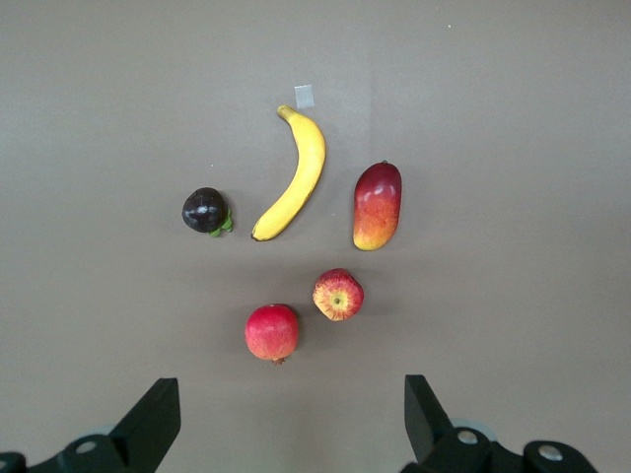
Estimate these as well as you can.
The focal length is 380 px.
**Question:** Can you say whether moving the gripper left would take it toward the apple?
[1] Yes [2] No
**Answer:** 2

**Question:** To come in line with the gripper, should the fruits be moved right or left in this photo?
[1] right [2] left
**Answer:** 1

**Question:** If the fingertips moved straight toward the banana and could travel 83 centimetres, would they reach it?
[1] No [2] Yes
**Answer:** 2

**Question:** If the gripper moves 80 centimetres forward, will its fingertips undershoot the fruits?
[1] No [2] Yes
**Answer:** 1

